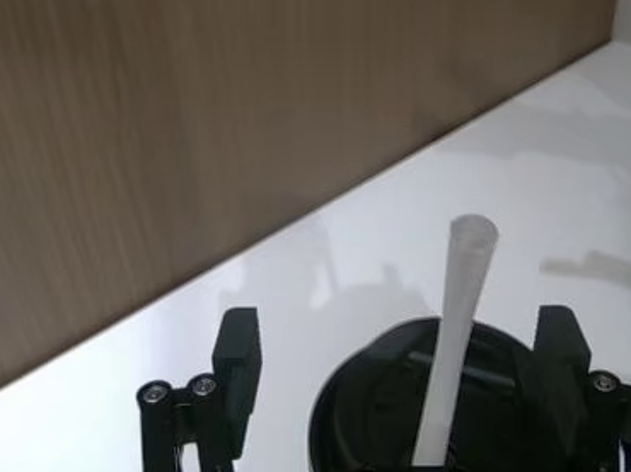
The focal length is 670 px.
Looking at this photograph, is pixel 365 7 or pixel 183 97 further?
pixel 365 7

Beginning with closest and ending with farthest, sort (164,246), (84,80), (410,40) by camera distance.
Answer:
1. (84,80)
2. (164,246)
3. (410,40)

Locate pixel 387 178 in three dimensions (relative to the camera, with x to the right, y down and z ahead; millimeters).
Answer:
(53, -42, 481)

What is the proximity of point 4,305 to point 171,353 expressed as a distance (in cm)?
9.2

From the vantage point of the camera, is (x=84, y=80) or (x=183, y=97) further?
(x=183, y=97)

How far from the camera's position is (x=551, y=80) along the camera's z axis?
0.576 m

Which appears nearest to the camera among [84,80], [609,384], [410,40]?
[609,384]

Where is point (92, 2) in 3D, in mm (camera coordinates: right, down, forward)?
(-109, -115, 333)

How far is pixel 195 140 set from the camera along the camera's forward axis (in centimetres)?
41.9

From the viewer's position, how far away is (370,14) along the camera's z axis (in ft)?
1.590

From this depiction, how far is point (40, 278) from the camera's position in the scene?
15.14 inches

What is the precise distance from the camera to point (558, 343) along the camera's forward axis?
0.165 m

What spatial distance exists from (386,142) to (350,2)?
5.57 inches

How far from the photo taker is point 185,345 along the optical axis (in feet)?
1.243

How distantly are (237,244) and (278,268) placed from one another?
7.8 centimetres

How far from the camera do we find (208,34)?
0.391 meters

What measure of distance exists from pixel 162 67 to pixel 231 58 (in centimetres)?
4.8

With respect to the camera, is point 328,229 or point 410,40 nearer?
point 328,229

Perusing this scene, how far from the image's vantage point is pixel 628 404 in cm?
15.1

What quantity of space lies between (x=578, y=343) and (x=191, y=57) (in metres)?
0.294

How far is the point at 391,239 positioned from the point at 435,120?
0.226 metres

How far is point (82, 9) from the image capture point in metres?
0.330

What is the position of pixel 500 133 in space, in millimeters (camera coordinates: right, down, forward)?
(146, -81, 516)
